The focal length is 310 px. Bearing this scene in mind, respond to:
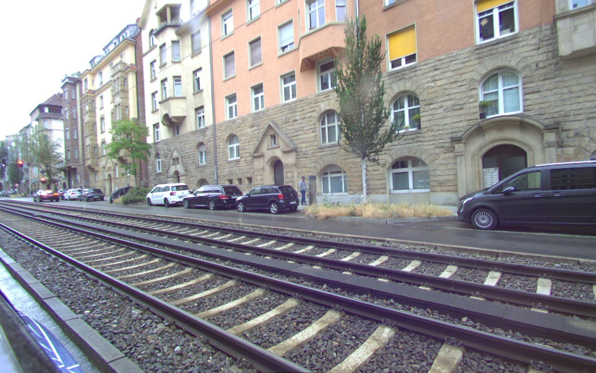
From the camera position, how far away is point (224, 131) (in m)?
25.3

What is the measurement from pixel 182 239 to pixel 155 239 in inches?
30.2

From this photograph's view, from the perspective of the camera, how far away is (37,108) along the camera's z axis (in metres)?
68.7

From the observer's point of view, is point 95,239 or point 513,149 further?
point 513,149

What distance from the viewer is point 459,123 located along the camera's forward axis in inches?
552

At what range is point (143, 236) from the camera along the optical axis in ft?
30.8

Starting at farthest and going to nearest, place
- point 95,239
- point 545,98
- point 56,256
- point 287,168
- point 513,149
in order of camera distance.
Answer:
point 287,168 > point 513,149 > point 545,98 > point 95,239 > point 56,256

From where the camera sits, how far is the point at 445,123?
567 inches

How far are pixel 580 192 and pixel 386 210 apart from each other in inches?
221

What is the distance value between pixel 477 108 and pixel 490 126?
96cm

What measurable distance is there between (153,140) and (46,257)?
29017mm

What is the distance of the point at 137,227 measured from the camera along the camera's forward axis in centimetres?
1274

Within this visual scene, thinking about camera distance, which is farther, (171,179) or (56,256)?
(171,179)

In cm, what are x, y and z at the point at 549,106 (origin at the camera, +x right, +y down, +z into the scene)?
(990, -295, 1196)

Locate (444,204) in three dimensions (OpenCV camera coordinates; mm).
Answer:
(7056, 865, 14516)

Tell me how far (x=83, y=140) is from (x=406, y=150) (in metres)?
52.8

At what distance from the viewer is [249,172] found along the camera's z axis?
925 inches

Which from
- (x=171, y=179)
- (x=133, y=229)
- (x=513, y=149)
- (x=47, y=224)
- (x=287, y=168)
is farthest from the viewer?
(x=171, y=179)

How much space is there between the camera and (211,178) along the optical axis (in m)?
26.7

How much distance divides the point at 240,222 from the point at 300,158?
8.42 metres

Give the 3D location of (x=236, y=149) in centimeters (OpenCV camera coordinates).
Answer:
(-465, -282, 2513)

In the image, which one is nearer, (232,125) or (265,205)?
(265,205)

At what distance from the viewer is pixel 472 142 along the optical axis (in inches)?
539
